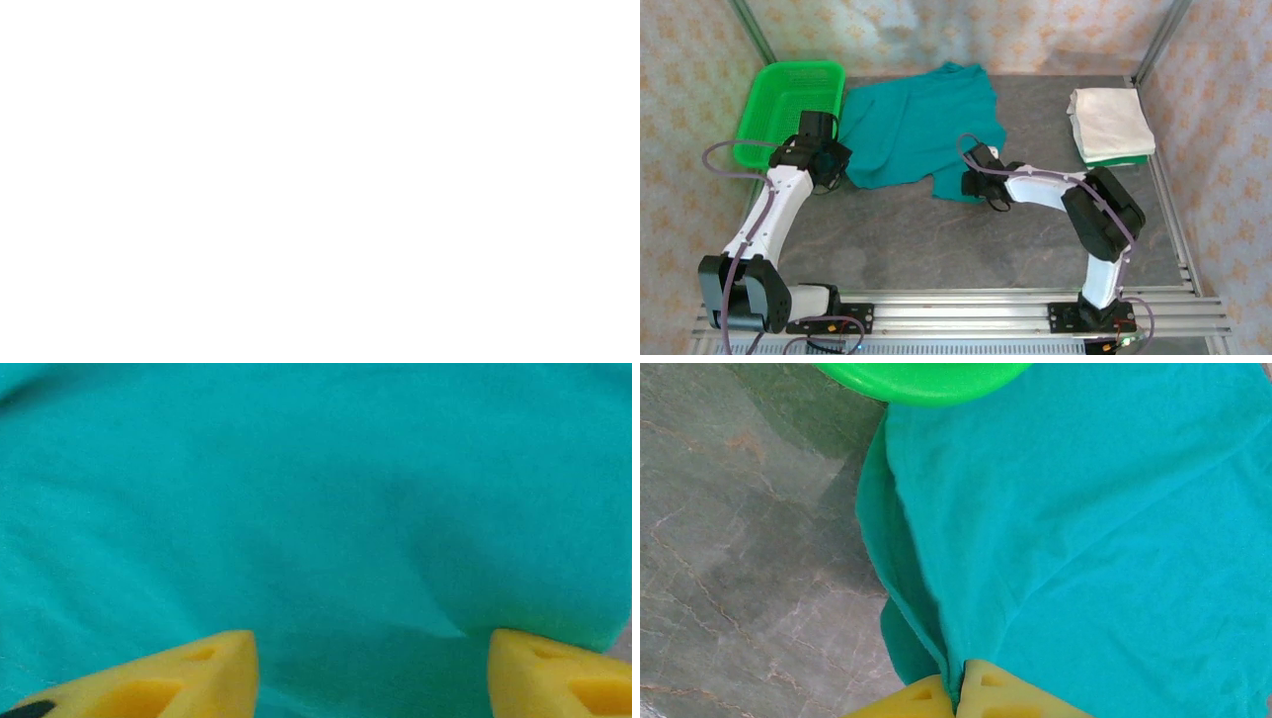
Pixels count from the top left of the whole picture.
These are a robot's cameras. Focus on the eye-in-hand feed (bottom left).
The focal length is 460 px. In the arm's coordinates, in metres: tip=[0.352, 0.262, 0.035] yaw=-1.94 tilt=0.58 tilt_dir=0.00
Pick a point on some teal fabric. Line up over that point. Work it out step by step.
Teal fabric: at (344, 412)
Spot straight below the gripper: (385, 636)
Error right in the image ≈ -0.009 m
Error up in the image ≈ 0.052 m
Image right, in the arm's axes = (cos(yaw), sin(yaw)) = (cos(-1.94), sin(-1.94)) = (-0.361, -0.933)
Image up, in the arm's axes = (-sin(yaw), cos(yaw)) = (0.933, -0.361)
Move = error right * image right + error up * image up = -0.009 * (-0.361, -0.933) + 0.052 * (0.933, -0.361) = (0.052, -0.010) m
New position = tip + move = (0.352, 0.262) + (0.052, -0.010) = (0.404, 0.252) m
Distance to move = sqrt(0.052^2 + (-0.010)^2) = 0.053 m
Lined up already (within 0.02 m)? 0.053 >= 0.02, so no
